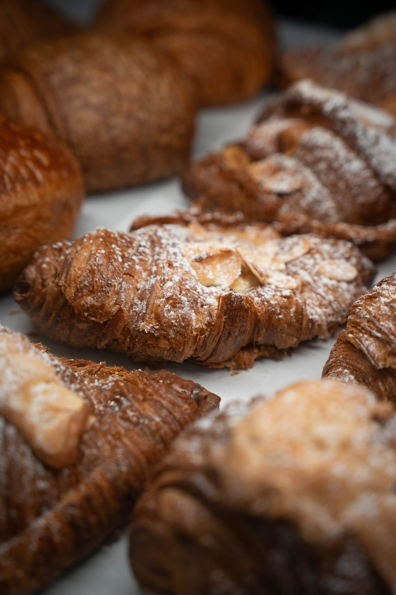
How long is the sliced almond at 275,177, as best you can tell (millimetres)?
26 mm
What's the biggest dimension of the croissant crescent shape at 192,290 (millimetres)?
130 mm
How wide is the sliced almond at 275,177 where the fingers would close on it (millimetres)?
13 mm
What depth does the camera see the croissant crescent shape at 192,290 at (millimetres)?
298 mm
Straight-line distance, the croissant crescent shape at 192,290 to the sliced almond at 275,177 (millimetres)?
97 mm
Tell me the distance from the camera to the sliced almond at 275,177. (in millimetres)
371 mm
